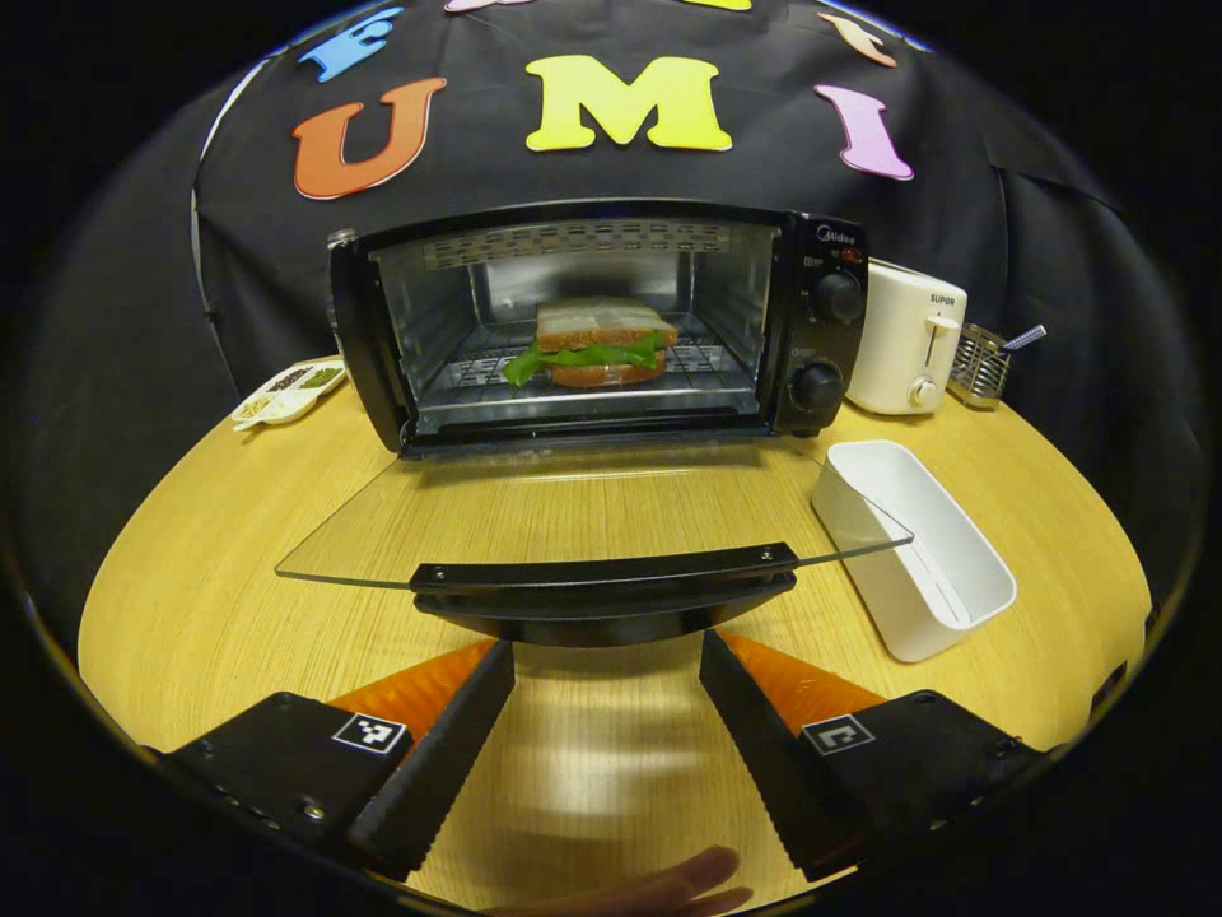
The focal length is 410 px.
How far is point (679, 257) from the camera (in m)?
0.368
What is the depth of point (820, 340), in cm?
22.1
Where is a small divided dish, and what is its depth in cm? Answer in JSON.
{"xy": [306, 380], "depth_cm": 40.2}
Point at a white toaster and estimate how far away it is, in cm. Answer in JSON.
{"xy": [917, 303], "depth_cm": 23.6}
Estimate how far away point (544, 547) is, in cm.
21.9
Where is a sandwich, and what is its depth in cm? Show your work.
Location: (605, 339)
Endpoints: (533, 341), (675, 341)
Apparent span = 675 − 533 = 142 px
True span ≈ 9.6 cm
Depth = focal length × true span ÷ apparent span = 410 × 9.6 ÷ 142 = 27.7 cm
